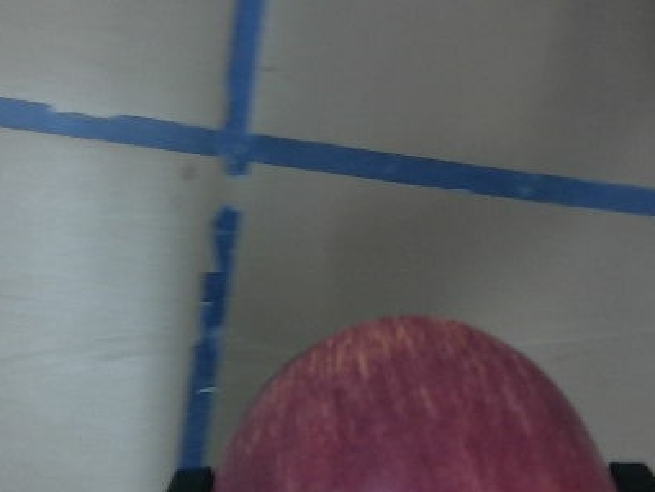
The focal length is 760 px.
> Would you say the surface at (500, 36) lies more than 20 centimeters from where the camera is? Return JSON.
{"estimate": true}
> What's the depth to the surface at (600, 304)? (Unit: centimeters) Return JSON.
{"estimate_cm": 27.9}
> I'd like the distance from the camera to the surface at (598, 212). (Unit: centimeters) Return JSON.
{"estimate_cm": 27.1}
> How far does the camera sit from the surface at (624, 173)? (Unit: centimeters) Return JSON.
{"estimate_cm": 26.7}
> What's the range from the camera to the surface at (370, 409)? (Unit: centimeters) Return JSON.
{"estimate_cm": 13.1}
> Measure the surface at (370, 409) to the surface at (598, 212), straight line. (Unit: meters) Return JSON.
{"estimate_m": 0.171}
